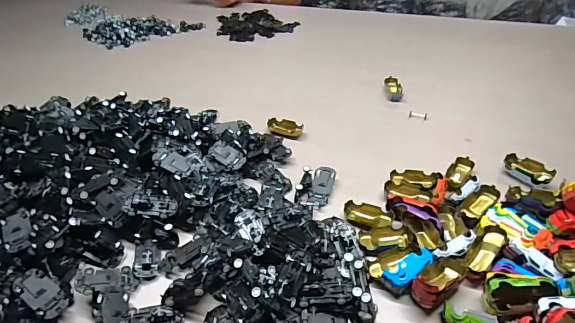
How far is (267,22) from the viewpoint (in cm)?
102.6

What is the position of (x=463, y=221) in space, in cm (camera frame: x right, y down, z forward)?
(22.4, 7.7, 47.3)

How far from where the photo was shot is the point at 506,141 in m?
0.62

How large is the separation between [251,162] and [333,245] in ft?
0.63

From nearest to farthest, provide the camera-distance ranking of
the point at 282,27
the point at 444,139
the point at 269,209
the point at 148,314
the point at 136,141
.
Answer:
1. the point at 148,314
2. the point at 269,209
3. the point at 136,141
4. the point at 444,139
5. the point at 282,27

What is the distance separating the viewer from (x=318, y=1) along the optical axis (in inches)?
88.39

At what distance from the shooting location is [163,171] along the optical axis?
1.730 feet

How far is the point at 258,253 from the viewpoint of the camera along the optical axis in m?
0.44

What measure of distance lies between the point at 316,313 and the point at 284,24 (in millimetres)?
830

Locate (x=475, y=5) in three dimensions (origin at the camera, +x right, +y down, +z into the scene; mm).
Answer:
(994, -826, 1966)

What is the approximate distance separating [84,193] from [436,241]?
44.5 cm

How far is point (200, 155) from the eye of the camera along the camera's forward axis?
55.7 centimetres

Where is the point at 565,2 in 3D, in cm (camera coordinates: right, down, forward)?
(138.9, -79.6, 185.6)

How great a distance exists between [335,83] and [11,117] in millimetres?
575

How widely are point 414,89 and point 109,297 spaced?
0.63m

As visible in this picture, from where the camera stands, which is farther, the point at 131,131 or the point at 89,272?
the point at 131,131

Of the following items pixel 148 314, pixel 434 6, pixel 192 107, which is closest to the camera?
pixel 148 314

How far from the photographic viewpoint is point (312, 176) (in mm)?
543

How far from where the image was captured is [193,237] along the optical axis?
47.0cm

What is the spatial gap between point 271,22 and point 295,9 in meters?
0.10

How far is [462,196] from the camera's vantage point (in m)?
0.49

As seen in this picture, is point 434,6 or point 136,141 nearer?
point 136,141
